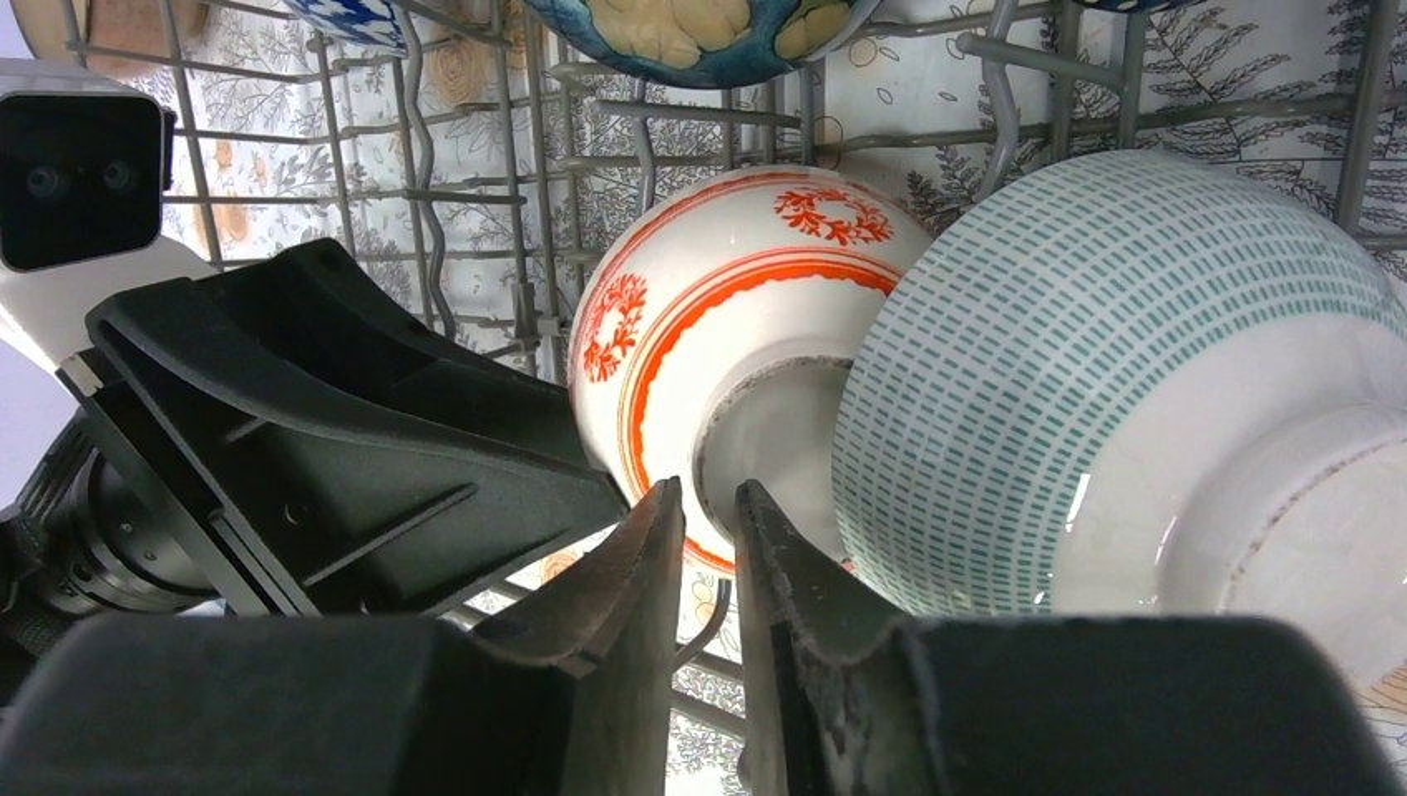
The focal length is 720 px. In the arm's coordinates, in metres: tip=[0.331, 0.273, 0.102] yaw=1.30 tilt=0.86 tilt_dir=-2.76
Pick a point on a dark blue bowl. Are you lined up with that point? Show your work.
Dark blue bowl: pixel (686, 42)
Spot straight below the gripper: (717, 488)
Error right in the image ≈ -0.019 m
Error up in the image ≈ 0.093 m
Image right, in the arm's axes = (cos(yaw), sin(yaw)) = (cos(1.30), sin(1.30)) = (0.267, 0.964)
Image up, in the arm's axes = (-sin(yaw), cos(yaw)) = (-0.964, 0.267)
Move = error right × image right + error up × image up = -0.019 × (0.267, 0.964) + 0.093 × (-0.964, 0.267) = (-0.095, 0.007) m
New position = tip + move = (0.331, 0.273) + (-0.095, 0.007) = (0.236, 0.280) m
Length of the move = √((-0.095)² + 0.007²) = 0.095 m
Lined up (within 0.02 m)? 0.095 ≥ 0.02, so no
